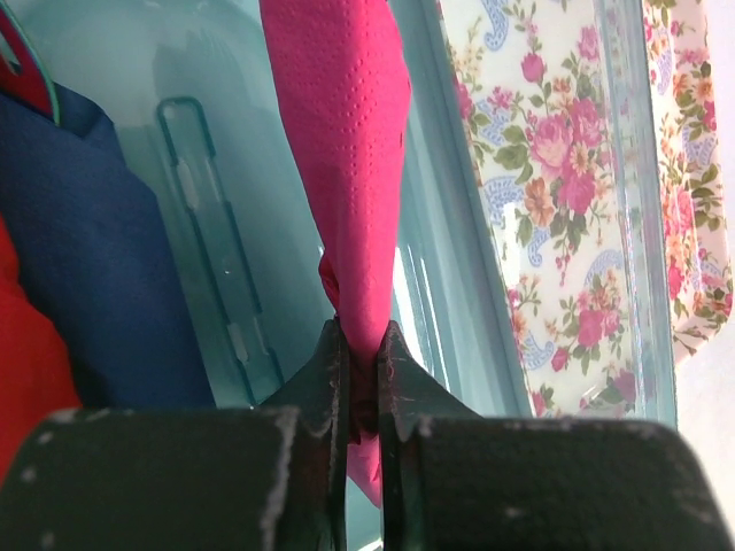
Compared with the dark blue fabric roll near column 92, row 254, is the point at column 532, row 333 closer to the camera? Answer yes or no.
No
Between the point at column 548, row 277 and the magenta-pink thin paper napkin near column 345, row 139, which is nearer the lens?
The magenta-pink thin paper napkin near column 345, row 139
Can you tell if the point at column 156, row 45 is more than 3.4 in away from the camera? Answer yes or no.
Yes
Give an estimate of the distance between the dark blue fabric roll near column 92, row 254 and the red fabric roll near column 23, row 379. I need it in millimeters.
34 mm
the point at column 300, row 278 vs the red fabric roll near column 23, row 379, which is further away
The point at column 300, row 278
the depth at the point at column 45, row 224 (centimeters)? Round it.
11 cm
